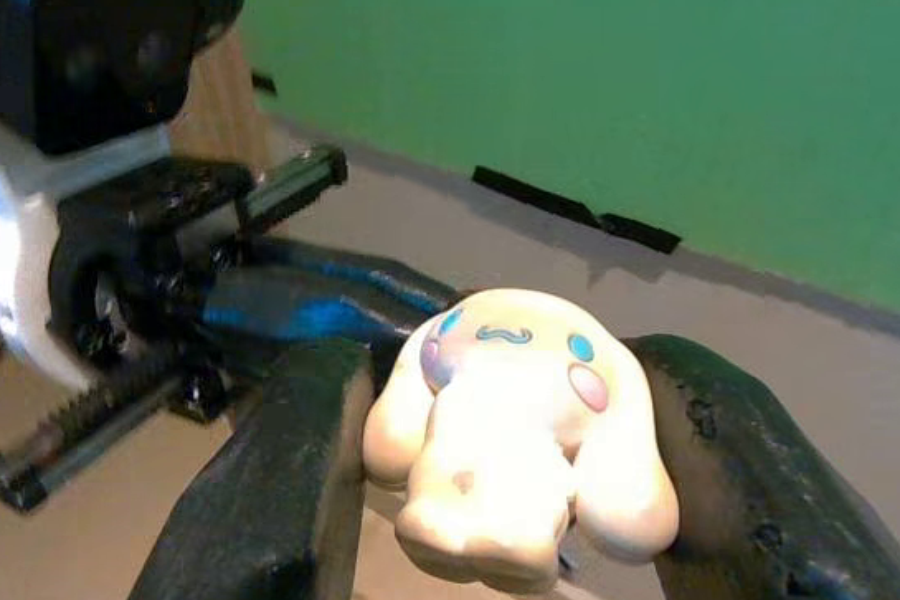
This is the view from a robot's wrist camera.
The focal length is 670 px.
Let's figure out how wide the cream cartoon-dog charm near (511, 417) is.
Something like 3.8 centimetres.
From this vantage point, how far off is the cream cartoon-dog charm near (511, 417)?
Its depth is about 8.0 centimetres.
